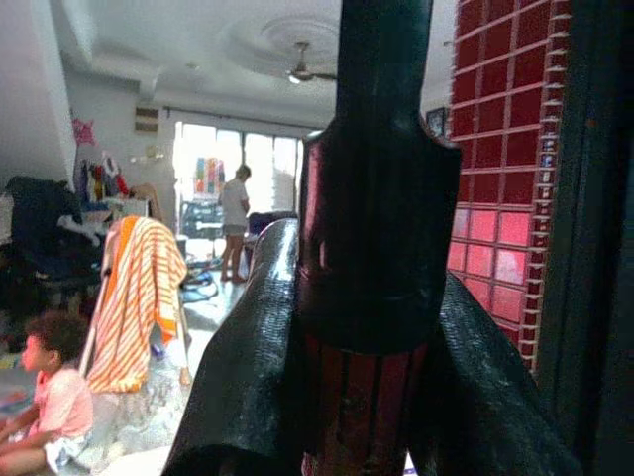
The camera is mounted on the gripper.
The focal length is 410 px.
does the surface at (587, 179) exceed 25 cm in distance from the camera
yes
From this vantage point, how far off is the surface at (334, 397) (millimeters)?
about 61 mm
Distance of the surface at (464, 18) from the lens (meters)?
about 0.613 m
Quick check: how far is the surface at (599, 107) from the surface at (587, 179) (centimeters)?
about 9.1 cm
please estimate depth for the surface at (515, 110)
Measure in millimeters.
about 544 mm
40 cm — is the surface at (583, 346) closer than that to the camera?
no
